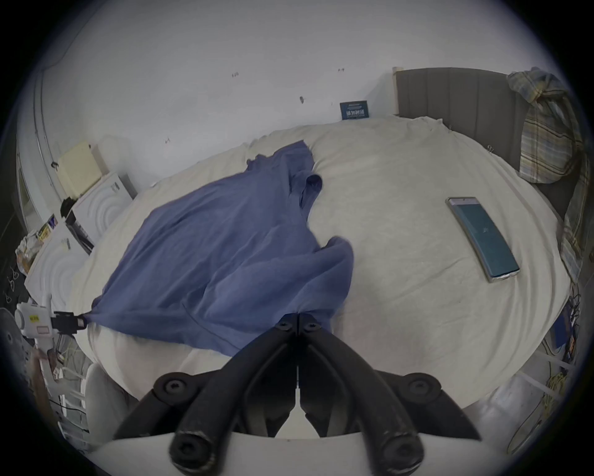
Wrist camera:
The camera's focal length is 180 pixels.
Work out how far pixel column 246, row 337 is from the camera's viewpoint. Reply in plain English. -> It's 14.9 cm away.
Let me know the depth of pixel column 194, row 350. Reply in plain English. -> It's 16.1 cm away.
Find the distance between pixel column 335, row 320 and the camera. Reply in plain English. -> 16.2 cm.
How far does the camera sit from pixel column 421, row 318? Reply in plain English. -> About 13.7 cm.
